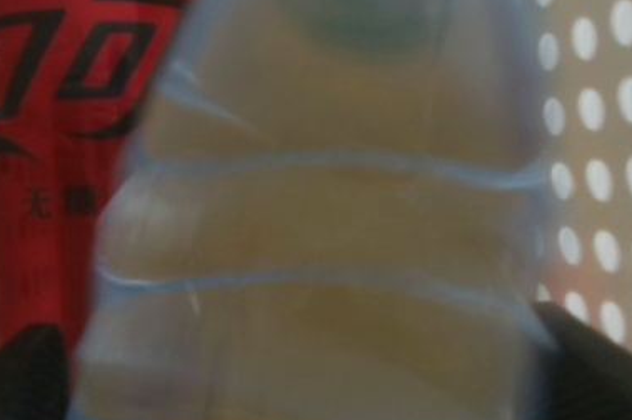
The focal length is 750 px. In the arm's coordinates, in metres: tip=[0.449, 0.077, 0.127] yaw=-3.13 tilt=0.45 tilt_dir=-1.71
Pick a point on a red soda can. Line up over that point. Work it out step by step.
Red soda can: pixel (72, 95)
Going straight down, the gripper lands at: (276, 334)
Gap right in the picture: about -0.047 m
Gap up in the picture: about 0.059 m
Picture right, in the arm's axes = (cos(yaw), sin(yaw)) = (cos(-3.13), sin(-3.13)) = (-1.000, -0.012)
Picture up, in the arm's axes = (-sin(yaw), cos(yaw)) = (0.012, -1.000)
Move = gap right * picture right + gap up * picture up = -0.047 * (-1.000, -0.012) + 0.059 * (0.012, -1.000) = (0.048, -0.058) m
Target = tip + move = (0.449, 0.077) + (0.048, -0.058) = (0.497, 0.019) m
Distance to move = sqrt(0.048^2 + (-0.058)^2) = 0.075 m
Already lined up (within 0.02 m)? 0.075 >= 0.02, so no
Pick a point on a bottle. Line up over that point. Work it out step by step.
Bottle: pixel (305, 262)
Going straight down, the gripper lands at: (276, 334)
Gap right in the picture: about 0.009 m
Gap up in the picture: about 0.016 m
Picture right, in the arm's axes = (cos(yaw), sin(yaw)) = (cos(-3.13), sin(-3.13)) = (-1.000, -0.012)
Picture up, in the arm's axes = (-sin(yaw), cos(yaw)) = (0.012, -1.000)
Move = gap right * picture right + gap up * picture up = 0.009 * (-1.000, -0.012) + 0.016 * (0.012, -1.000) = (-0.009, -0.016) m
Target = tip + move = (0.449, 0.077) + (-0.009, -0.016) = (0.440, 0.061) m
Distance to move = sqrt((-0.009)^2 + (-0.016)^2) = 0.018 m
Already lined up (within 0.02 m)? 0.018 < 0.02, so yes
